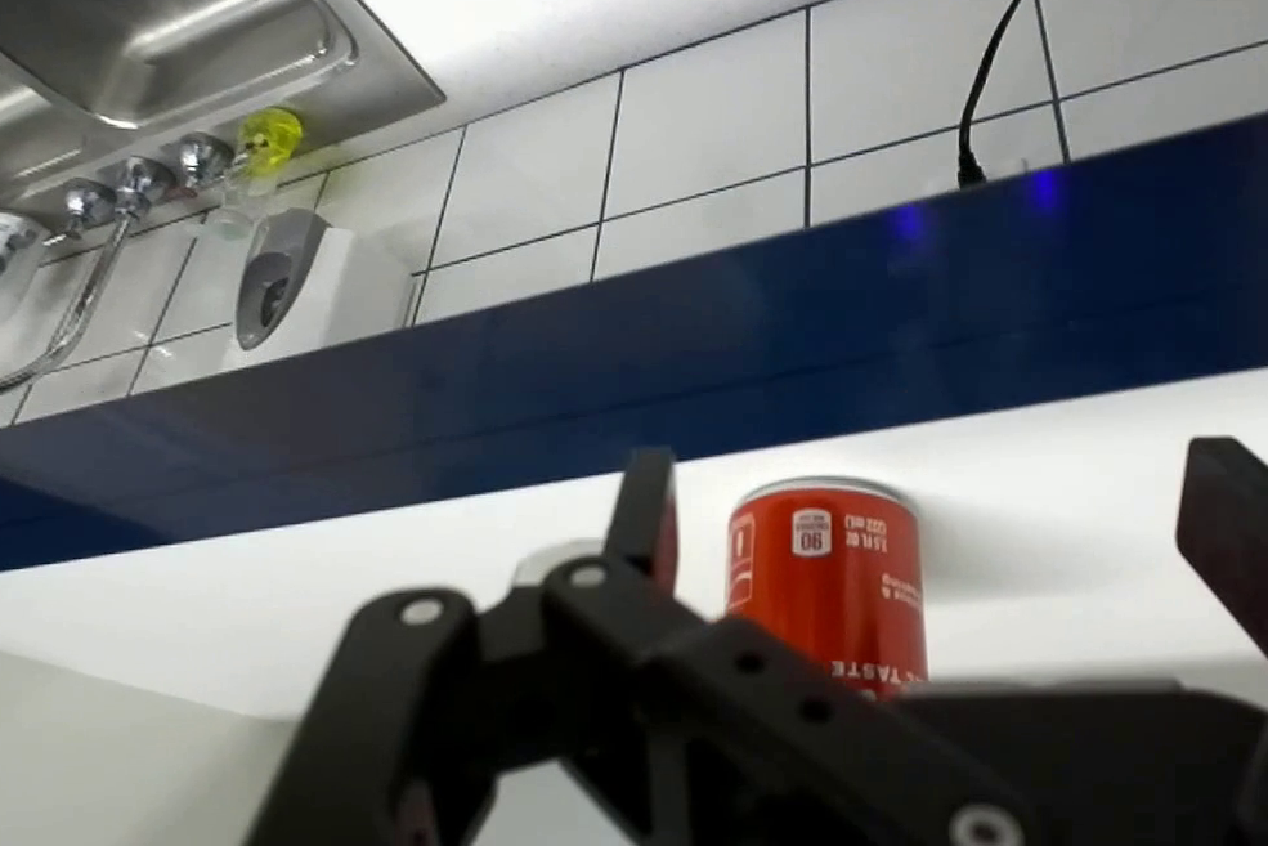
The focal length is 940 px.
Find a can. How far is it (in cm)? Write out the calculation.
Position in the image: (827, 576)
Opposite edges: (726, 586), (922, 586)
Span in pixels = 922 - 726 = 196 px
Physical span ≈ 5.4 cm
Depth = focal length × physical span / span in pixels = 940 × 5.4 / 196 = 25.9 cm
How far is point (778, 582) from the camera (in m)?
0.248
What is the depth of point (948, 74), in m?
0.783
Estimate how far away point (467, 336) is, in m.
0.327
